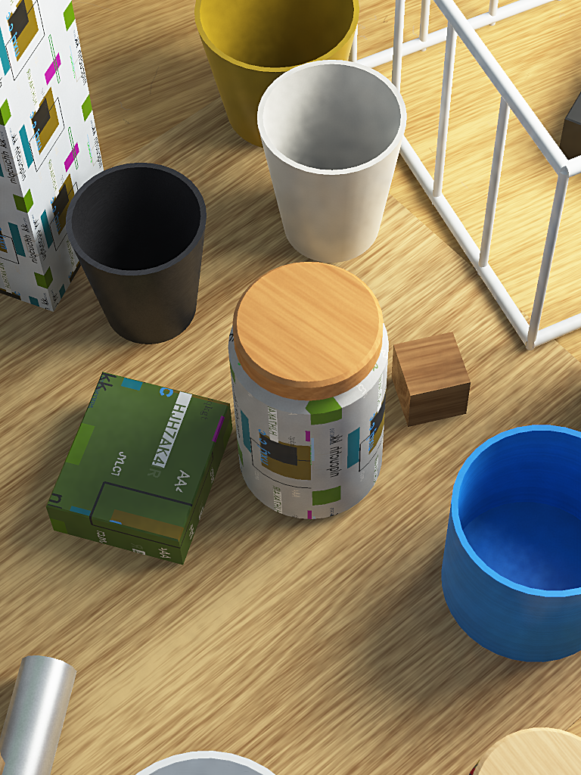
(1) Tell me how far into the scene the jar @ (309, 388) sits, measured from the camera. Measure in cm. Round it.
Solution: 71 cm
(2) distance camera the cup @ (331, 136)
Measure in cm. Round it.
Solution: 89 cm
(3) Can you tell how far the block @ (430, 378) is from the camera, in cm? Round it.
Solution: 82 cm
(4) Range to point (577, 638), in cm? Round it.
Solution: 76 cm
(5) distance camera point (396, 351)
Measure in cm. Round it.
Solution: 83 cm
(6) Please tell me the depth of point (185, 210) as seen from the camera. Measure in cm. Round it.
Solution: 84 cm
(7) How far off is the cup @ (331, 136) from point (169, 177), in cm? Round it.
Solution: 11 cm
